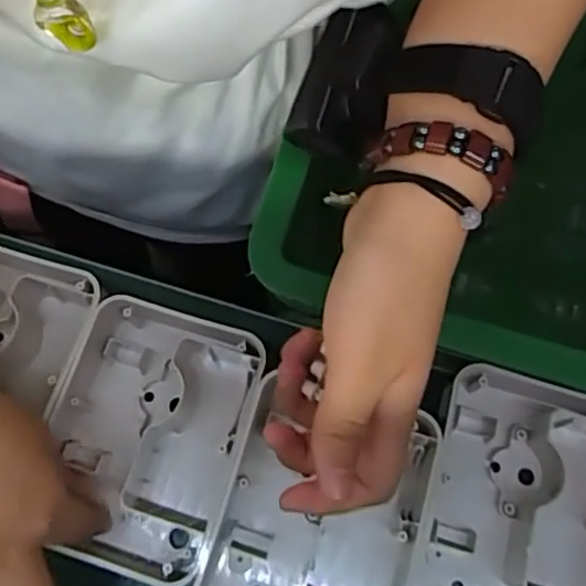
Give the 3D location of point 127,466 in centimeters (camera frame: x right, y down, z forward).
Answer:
(-9.0, 9.3, 38.6)

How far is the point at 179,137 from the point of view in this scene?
1.150 ft

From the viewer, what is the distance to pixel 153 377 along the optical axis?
0.401 m

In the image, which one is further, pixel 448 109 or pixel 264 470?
pixel 264 470

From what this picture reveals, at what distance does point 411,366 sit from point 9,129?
24.2cm

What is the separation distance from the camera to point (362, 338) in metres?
0.230

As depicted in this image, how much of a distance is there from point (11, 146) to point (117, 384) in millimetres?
146

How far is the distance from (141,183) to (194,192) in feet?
0.107

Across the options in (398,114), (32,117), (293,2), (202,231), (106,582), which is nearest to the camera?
(293,2)

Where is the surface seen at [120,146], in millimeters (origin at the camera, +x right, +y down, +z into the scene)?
(-90, -77, 350)

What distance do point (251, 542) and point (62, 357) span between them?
15.4 cm

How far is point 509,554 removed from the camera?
0.372 meters

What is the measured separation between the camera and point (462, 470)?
389mm

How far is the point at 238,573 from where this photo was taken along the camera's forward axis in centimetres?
37.1

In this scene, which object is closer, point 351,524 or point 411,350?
point 411,350

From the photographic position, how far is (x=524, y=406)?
0.393 m

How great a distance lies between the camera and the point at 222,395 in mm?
399

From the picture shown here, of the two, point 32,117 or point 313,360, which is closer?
point 313,360

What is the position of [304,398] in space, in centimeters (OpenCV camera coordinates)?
(0.5, 4.2, 28.4)

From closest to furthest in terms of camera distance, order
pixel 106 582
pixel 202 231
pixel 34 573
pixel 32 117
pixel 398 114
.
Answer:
pixel 398 114 < pixel 34 573 < pixel 32 117 < pixel 106 582 < pixel 202 231

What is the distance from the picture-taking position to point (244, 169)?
0.389m

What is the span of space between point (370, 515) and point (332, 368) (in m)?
0.172

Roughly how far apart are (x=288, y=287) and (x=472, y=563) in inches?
6.89
